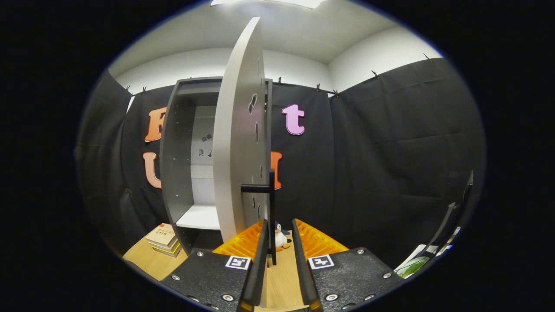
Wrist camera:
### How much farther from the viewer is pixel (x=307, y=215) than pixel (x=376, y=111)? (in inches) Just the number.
9.6

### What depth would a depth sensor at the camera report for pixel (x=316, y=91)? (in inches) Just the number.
41.3

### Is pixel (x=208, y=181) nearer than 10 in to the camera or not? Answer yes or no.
no

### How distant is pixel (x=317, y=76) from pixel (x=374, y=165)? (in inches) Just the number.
51.2

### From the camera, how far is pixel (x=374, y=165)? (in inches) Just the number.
31.2

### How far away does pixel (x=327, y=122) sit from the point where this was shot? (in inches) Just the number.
41.6

